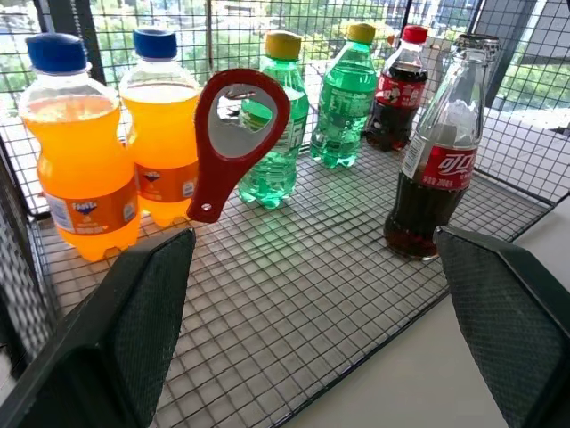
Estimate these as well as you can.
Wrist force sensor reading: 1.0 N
Operator: how far is it the point at (256, 373) to the bottle @ (437, 170)
In inches, please. Digits only.
Robot: 7.7
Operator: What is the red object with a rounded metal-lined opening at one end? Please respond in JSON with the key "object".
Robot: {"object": "bottle opener"}
Operator: I'd like the distance from the camera to the bottle @ (437, 170). In inches, please. Digits only.
Robot: 10.6
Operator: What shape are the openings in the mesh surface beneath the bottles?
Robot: The openings in the mesh are four-sided, forming a regular grid.
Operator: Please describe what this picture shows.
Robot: The picture shows several bottles of orange, green and dark-coloured drinks standing on a wire mesh shelf, with a red-handled tool in front of them and two dark gripper fingers in the foreground.
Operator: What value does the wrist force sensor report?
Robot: It reports 1.0 N.
Operator: Need depth of the point at (256, 373) from the camera. In inches, please. Digits only.
Robot: 8.4
